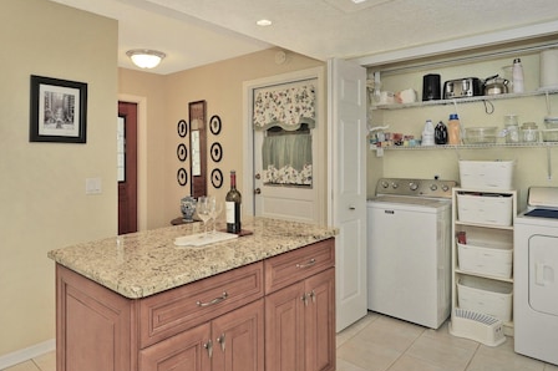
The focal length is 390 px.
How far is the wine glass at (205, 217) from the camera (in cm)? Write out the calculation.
Edges: (206, 196), (206, 233)
True size ≈ 18.9 cm
Size in the image = 233 − 196 = 37 px
Distance = focal length × true size ÷ size in the image = 390 × 18.9 ÷ 37 = 199.2 cm
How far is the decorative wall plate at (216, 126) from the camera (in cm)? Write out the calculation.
Edges: (215, 114), (215, 136)
True size ≈ 26.1 cm
Size in the image = 136 − 114 = 22 px
Distance = focal length × true size ÷ size in the image = 390 × 26.1 ÷ 22 = 462.7 cm
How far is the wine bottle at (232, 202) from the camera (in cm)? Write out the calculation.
Edges: (233, 170), (233, 233)
True size ≈ 33.8 cm
Size in the image = 233 − 170 = 63 px
Distance = focal length × true size ÷ size in the image = 390 × 33.8 ÷ 63 = 209.2 cm
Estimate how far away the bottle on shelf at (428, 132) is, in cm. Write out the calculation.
Edges: (428, 119), (428, 146)
True size ≈ 22.9 cm
Size in the image = 146 − 119 = 27 px
Distance = focal length × true size ÷ size in the image = 390 × 22.9 ÷ 27 = 330.8 cm
